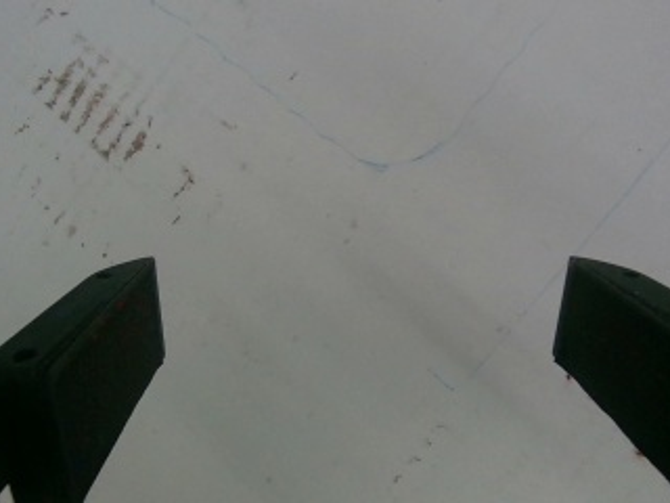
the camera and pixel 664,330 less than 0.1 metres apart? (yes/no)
Yes.
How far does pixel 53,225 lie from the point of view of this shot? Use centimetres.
Estimated at 22.7 centimetres.
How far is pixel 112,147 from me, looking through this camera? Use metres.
Roughly 0.226 metres from the viewpoint.
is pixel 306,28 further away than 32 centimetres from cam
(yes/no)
No.
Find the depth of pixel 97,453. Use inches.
I'd estimate 2.8 inches.
